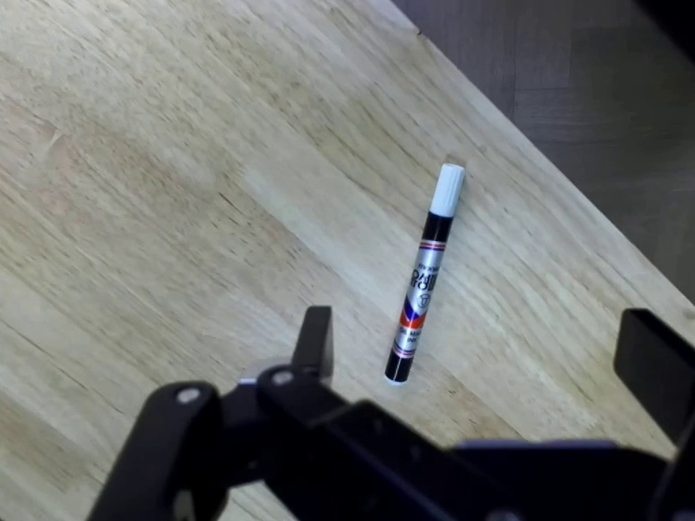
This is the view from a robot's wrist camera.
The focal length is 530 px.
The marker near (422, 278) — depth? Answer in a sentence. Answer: The camera is separated from the marker near (422, 278) by 316 millimeters.
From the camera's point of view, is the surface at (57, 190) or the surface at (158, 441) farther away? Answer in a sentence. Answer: Between the surface at (57, 190) and the surface at (158, 441), the one that lies farther from the camera is the surface at (57, 190).
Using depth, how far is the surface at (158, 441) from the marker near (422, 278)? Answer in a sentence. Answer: Going straight from the surface at (158, 441) to the marker near (422, 278) covers 235 millimeters.
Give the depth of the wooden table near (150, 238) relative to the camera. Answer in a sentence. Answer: The camera depth at the wooden table near (150, 238) is 355 millimeters.
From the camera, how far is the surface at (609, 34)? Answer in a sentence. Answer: Relative to the camera, the surface at (609, 34) sits at a depth of 893 millimeters.
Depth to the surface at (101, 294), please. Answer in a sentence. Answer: Relative to the camera, the surface at (101, 294) sits at a depth of 376 millimeters.
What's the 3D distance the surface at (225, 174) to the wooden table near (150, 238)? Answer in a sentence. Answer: Measured in 3D, the distance from the surface at (225, 174) to the wooden table near (150, 238) is 70 millimeters.
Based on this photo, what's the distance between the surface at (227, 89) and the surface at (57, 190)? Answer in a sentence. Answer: A string stretched from the surface at (227, 89) to the surface at (57, 190) would measure 135 millimeters.
